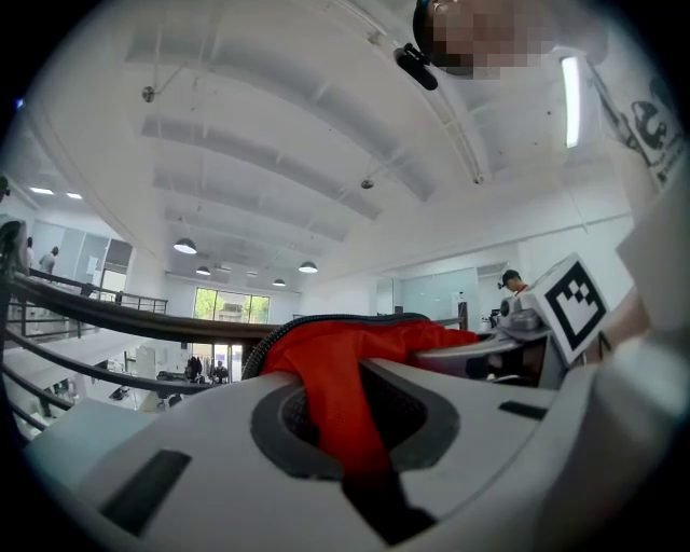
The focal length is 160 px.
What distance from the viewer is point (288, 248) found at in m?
5.264

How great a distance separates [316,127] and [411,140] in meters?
1.482

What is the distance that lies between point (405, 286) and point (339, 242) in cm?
272.6

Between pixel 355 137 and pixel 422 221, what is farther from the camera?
pixel 422 221

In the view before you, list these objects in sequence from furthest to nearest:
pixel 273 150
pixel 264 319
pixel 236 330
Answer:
pixel 264 319, pixel 273 150, pixel 236 330

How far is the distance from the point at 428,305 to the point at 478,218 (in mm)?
3072

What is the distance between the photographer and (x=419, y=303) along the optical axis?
4957 millimetres

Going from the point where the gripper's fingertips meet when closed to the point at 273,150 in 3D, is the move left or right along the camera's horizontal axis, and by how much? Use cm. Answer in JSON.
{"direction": "left", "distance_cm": 130.6}

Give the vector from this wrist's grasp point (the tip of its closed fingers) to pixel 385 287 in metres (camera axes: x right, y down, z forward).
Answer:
(1.353, 0.341, 5.462)

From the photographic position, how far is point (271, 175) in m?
2.812

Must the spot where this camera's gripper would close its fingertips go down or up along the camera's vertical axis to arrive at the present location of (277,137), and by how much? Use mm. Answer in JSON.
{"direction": "up", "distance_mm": 2329}

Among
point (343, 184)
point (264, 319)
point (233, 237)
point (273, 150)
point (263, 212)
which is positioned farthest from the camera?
point (264, 319)

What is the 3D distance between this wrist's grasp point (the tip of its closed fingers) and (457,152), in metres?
3.075

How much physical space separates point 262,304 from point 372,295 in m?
4.968

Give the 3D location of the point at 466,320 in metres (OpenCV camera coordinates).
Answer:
(2.012, 0.753, 2.320)

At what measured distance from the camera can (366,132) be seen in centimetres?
197.6

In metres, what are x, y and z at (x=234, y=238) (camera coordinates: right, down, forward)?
(-3.699, -1.235, 4.684)

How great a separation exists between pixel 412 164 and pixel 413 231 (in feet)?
4.631

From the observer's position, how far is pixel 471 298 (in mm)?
3777

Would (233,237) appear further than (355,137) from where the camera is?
Yes

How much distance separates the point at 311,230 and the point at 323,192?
1462mm

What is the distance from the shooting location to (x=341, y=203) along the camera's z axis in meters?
3.506

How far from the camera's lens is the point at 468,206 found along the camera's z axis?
2.517 m

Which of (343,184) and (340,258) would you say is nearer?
(343,184)

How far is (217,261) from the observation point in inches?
208.45

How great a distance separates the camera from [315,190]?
10.357ft

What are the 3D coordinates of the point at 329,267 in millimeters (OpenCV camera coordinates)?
(-595, -284, 5606)
